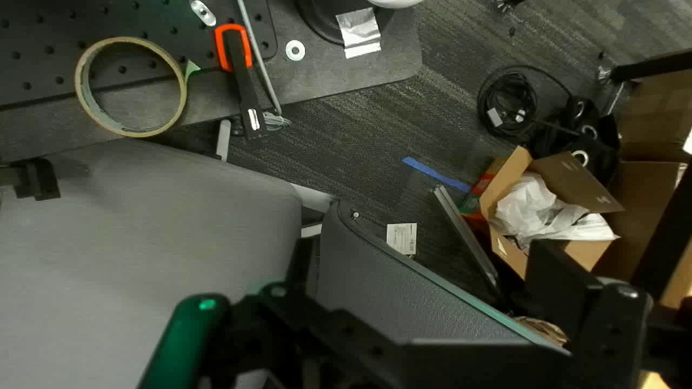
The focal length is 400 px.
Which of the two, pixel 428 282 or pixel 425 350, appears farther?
pixel 428 282

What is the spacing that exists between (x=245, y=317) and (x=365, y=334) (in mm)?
39

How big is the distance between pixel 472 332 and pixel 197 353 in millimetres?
273

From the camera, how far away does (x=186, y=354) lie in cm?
8.8

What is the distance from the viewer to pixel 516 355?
0.091 meters

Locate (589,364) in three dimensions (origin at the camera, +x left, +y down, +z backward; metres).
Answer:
(-0.047, 0.033, -0.077)

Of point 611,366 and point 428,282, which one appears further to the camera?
point 428,282

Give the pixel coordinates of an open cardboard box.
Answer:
(507, 254)

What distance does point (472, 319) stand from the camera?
0.320 meters

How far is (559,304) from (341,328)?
0.284 feet

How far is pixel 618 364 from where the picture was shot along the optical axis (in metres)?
0.079

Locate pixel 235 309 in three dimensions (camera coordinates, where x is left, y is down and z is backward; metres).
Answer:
(0.032, 0.033, -0.114)

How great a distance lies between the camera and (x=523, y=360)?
0.090 meters

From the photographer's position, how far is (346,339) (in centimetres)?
8.7

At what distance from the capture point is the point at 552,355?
9.3 cm

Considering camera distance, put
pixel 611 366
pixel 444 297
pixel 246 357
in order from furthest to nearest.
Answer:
pixel 444 297 → pixel 246 357 → pixel 611 366

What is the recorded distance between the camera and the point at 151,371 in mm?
84
